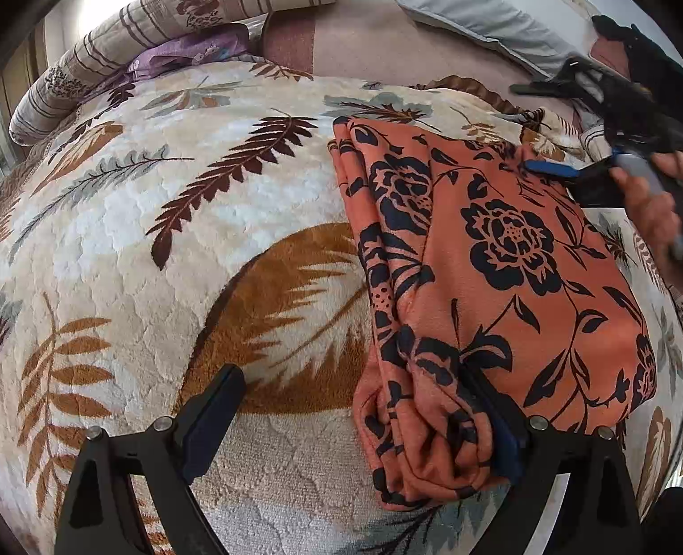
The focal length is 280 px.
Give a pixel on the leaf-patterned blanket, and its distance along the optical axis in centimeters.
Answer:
(168,233), 15.6 centimeters

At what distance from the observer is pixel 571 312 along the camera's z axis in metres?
0.104

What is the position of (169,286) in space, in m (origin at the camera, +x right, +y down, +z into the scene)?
(-0.099, 0.004, 0.135)

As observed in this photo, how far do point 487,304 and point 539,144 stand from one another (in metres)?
0.491

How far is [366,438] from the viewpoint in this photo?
97 millimetres

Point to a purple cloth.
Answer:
(191,51)

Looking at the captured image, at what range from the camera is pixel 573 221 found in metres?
0.158

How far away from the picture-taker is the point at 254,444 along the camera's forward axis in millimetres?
97

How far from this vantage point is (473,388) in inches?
3.30

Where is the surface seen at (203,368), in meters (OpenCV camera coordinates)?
(-0.066, 0.043, 0.113)

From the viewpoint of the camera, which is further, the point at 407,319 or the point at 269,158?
the point at 269,158

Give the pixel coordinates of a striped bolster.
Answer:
[168,24]

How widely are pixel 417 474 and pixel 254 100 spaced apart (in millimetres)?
393

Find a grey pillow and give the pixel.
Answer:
[481,24]

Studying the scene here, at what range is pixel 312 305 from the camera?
0.465 ft

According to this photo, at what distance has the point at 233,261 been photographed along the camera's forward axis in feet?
0.497

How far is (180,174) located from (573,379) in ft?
0.981

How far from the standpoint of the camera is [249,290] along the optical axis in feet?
0.466

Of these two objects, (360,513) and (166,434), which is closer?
(166,434)

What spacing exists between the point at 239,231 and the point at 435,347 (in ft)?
0.445

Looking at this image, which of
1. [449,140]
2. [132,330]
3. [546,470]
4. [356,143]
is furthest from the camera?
[449,140]
